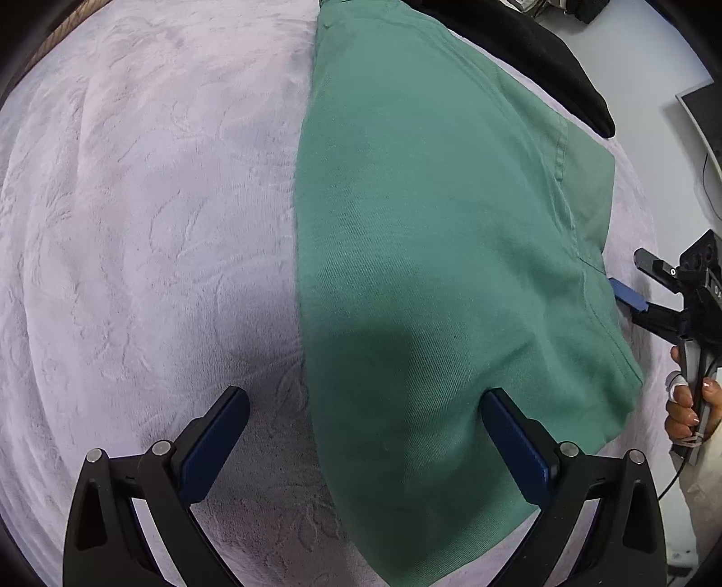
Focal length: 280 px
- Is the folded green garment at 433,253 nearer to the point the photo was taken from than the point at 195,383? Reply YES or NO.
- NO.
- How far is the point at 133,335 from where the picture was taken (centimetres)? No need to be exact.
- 9cm.
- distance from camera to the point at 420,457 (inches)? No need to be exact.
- 4in.
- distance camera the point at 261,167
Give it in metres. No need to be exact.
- 0.11m.
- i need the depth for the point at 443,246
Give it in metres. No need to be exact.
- 0.12m.
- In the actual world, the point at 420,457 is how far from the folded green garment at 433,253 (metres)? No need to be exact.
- 0.08m.
